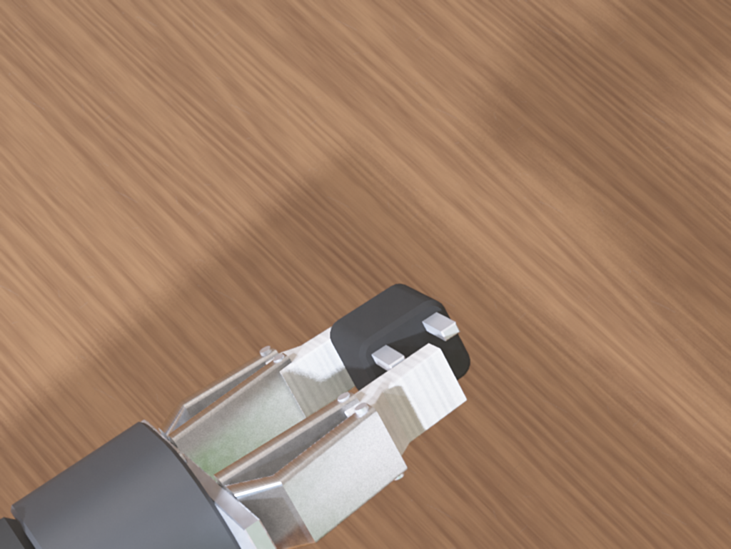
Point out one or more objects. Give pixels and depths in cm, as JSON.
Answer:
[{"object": "plug", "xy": [395, 334], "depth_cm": 59.4}]

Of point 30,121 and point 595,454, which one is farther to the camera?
point 30,121

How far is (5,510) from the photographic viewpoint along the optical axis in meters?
1.57

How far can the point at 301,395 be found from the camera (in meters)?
0.62

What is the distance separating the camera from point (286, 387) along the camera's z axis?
0.62 m

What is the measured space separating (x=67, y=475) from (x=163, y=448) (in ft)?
0.13

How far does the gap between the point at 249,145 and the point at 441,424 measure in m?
0.37

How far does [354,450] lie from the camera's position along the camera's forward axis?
54.5cm

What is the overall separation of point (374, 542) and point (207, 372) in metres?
0.24

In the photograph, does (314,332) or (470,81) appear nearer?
(314,332)

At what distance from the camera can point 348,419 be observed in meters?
0.55

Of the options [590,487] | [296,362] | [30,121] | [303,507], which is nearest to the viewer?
[303,507]

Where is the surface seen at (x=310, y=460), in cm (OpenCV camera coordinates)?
(-1.8, 6.0, 53.7)

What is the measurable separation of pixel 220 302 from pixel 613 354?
1.286 feet

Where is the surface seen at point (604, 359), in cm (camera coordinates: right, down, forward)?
(23.3, 8.3, 162.8)

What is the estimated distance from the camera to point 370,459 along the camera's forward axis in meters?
0.55

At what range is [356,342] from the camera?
596mm

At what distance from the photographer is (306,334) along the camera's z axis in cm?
164.5
